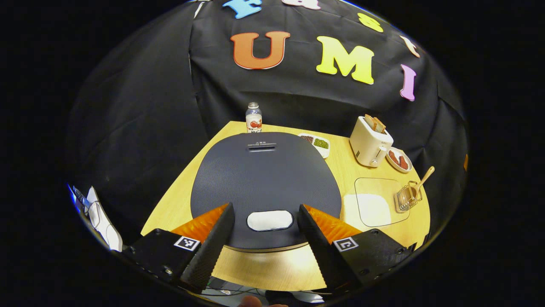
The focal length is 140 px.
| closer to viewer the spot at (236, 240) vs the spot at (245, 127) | The spot at (236, 240). |
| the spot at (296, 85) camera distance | 61.9 centimetres. |
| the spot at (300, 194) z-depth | 17.1 centimetres. |
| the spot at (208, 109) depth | 77.1 centimetres. |
